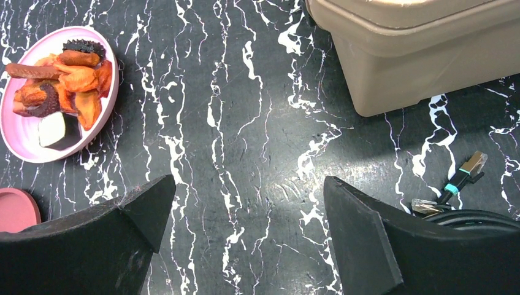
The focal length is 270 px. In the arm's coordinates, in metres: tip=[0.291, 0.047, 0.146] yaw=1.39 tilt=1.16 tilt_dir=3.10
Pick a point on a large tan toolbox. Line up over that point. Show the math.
Large tan toolbox: at (468, 32)
Spot straight below the gripper: (289, 199)
Gap right in the picture ≈ 0.109 m
Gap up in the picture ≈ 0.055 m
Picture right, in the arm's axes = (cos(yaw), sin(yaw)) = (cos(1.39), sin(1.39)) = (0.180, 0.984)
Picture up, in the arm's axes = (-sin(yaw), cos(yaw)) = (-0.984, 0.180)
Move = gap right × picture right + gap up × picture up = 0.109 × (0.180, 0.984) + 0.055 × (-0.984, 0.180) = (-0.035, 0.117) m
Goal = tip + move = (0.291, 0.047) + (-0.035, 0.117) = (0.256, 0.164) m
Length of the move = √((-0.035)² + 0.117²) = 0.122 m
Already lined up (within 0.02 m)? 0.122 ≥ 0.02, so no
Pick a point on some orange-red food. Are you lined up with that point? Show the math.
Orange-red food: at (87, 101)
Spot straight below the gripper: (289, 199)
Gap right in the picture ≈ -0.261 m
Gap up in the picture ≈ 0.133 m
Picture right, in the arm's axes = (cos(yaw), sin(yaw)) = (cos(1.39), sin(1.39)) = (0.180, 0.984)
Picture up, in the arm's axes = (-sin(yaw), cos(yaw)) = (-0.984, 0.180)
Move = gap right × picture right + gap up × picture up = -0.261 × (0.180, 0.984) + 0.133 × (-0.984, 0.180) = (-0.178, -0.233) m
Goal = tip + move = (0.291, 0.047) + (-0.178, -0.233) = (0.113, -0.186) m
Length of the move = √((-0.178)² + (-0.233)²) = 0.293 m
Lined up (within 0.02 m)? 0.293 ≥ 0.02, so no
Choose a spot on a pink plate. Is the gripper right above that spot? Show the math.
Pink plate: at (18, 127)
Spot straight below the gripper: (289, 199)
Gap right in the picture ≈ -0.385 m
Gap up in the picture ≈ 0.110 m
Picture right, in the arm's axes = (cos(yaw), sin(yaw)) = (cos(1.39), sin(1.39)) = (0.180, 0.984)
Picture up, in the arm's axes = (-sin(yaw), cos(yaw)) = (-0.984, 0.180)
Move = gap right × picture right + gap up × picture up = -0.385 × (0.180, 0.984) + 0.110 × (-0.984, 0.180) = (-0.178, -0.359) m
Goal = tip + move = (0.291, 0.047) + (-0.178, -0.359) = (0.113, -0.312) m
Length of the move = √((-0.178)² + (-0.359)²) = 0.401 m
Lined up (within 0.02 m)? 0.401 ≥ 0.02, so no
